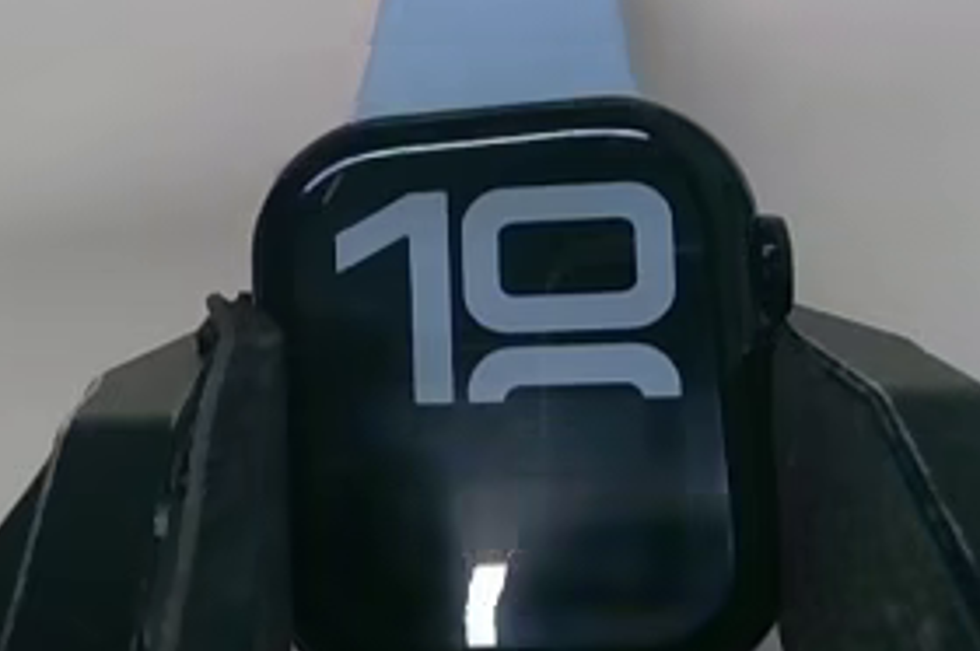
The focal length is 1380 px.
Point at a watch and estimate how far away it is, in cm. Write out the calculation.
Pixel: (526, 281)
Edge pixels: (281, 176), (740, 176)
Span in pixels = 740 - 281 = 459 px
Actual span: about 3.2 cm
Distance from the camera = focal length * actual span / span in pixels = 1380 * 3.2 / 459 = 9.6 cm
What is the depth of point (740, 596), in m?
0.087
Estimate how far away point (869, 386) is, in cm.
7.9
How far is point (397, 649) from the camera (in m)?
0.090
